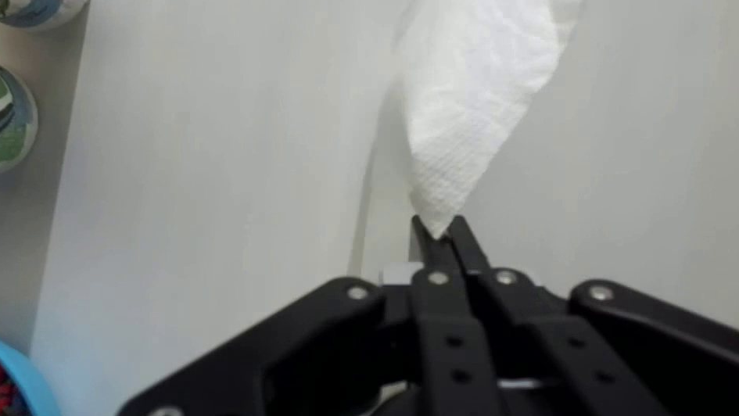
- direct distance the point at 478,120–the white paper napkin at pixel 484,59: 17 millimetres
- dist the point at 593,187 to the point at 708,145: 63 millimetres
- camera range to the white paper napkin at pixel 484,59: 160 millimetres
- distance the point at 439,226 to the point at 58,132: 240 millimetres
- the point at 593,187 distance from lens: 302 millimetres
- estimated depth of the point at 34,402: 227 millimetres
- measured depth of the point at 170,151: 299 millimetres
